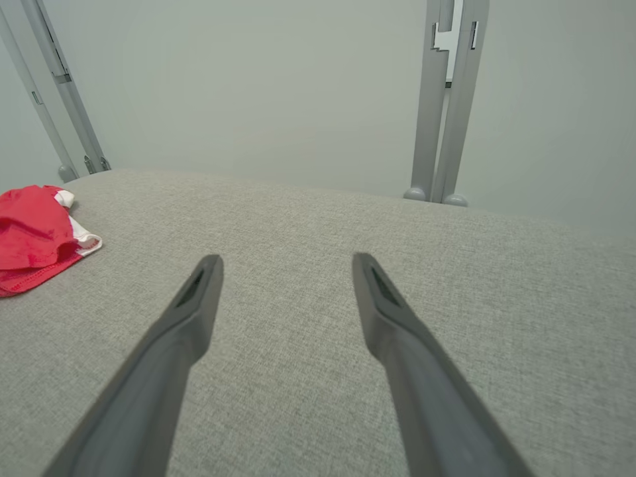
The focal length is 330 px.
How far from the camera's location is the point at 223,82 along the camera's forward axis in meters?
0.696

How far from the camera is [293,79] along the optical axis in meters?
0.633

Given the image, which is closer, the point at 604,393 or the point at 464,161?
the point at 604,393

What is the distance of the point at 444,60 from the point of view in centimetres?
51.9

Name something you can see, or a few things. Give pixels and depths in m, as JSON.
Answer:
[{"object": "plain pale wall", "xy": [250, 80], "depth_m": 0.669}]

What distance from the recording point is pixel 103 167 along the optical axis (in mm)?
1014

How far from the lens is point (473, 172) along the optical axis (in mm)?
583

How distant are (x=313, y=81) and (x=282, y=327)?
21.64 inches

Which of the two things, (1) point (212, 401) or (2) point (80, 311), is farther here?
(2) point (80, 311)

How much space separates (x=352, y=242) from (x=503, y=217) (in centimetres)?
14.6

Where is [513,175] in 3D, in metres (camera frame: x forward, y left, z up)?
(0.559, -0.310, 0.100)

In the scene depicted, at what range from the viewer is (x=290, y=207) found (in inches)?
13.16

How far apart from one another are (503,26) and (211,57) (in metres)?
0.534

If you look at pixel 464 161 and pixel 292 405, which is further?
pixel 464 161

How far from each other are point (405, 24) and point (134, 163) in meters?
0.861

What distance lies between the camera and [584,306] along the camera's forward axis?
204 mm

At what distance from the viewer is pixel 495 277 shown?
0.228 m

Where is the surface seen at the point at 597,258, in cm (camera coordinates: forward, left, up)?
(24.8, -19.4, -1.4)
